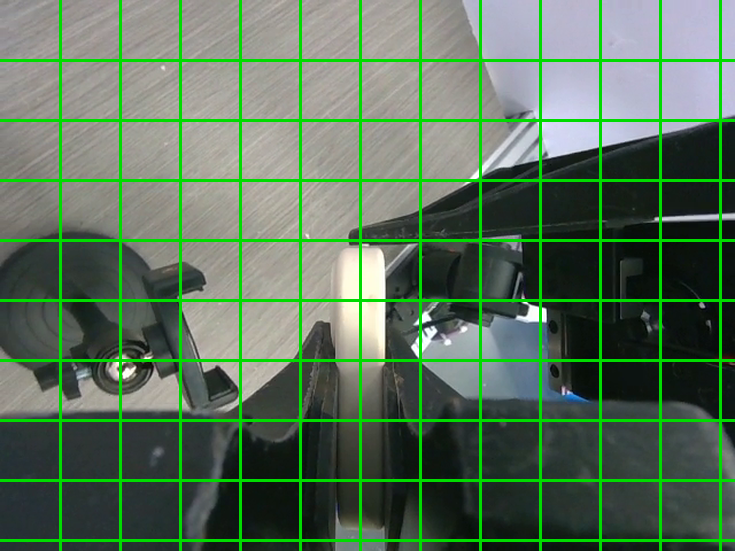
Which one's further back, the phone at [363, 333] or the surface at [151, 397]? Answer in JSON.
{"result": "surface at [151, 397]"}
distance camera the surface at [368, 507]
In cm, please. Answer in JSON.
{"result_cm": 10.5}
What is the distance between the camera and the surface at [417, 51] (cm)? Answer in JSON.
{"result_cm": 52.6}
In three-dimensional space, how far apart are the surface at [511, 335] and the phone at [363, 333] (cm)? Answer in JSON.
{"result_cm": 64.9}
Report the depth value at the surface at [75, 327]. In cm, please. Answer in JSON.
{"result_cm": 33.1}
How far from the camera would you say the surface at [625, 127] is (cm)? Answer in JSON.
{"result_cm": 60.1}
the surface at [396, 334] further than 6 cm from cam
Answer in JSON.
{"result": true}
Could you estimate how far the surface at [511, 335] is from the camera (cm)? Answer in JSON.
{"result_cm": 70.9}
